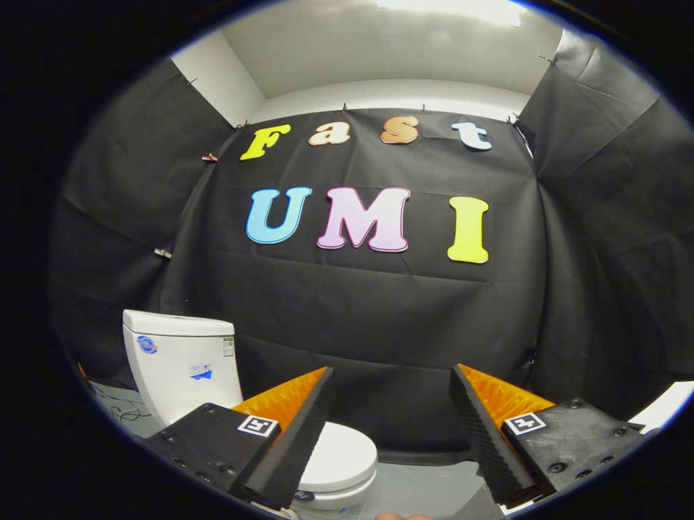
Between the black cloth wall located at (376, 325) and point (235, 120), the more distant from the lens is point (235, 120).
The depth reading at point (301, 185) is 1.150 m.
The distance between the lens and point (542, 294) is 0.666 m.
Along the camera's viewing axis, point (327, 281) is 0.914 m out.
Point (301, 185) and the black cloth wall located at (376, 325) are 0.854 m apart.
